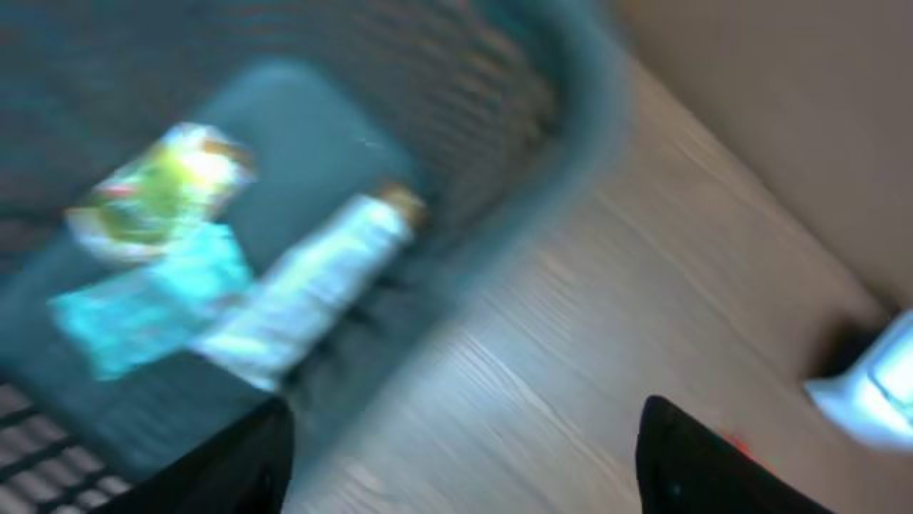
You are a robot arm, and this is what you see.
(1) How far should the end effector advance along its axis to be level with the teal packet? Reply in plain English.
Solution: 23.6 centimeters along the approach axis.
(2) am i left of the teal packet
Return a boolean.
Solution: False
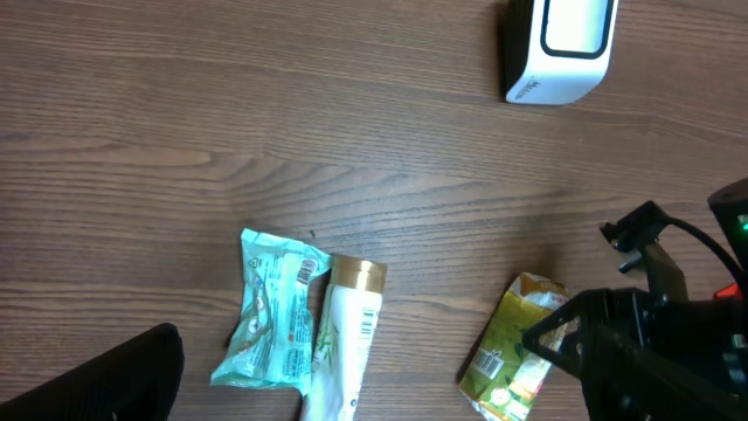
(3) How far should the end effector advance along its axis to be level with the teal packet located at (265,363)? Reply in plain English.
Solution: 14.7 centimeters along the approach axis.
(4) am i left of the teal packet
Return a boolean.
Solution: False
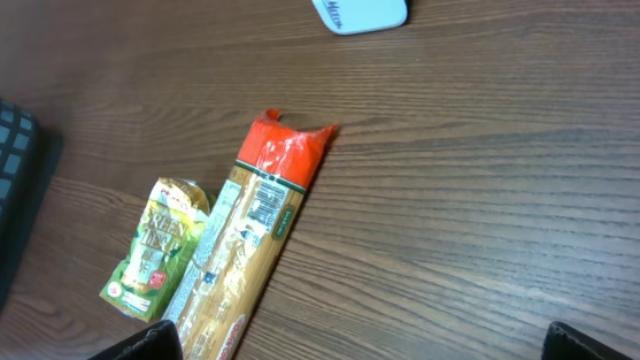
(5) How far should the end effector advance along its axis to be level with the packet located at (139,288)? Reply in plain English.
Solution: 20.7 centimeters along the approach axis.
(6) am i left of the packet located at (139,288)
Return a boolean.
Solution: False
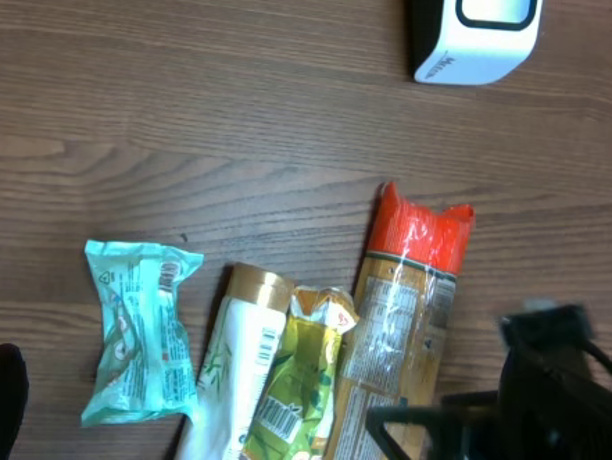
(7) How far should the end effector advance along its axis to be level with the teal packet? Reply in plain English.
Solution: 15.7 centimeters along the approach axis.
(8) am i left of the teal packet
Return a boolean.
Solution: False
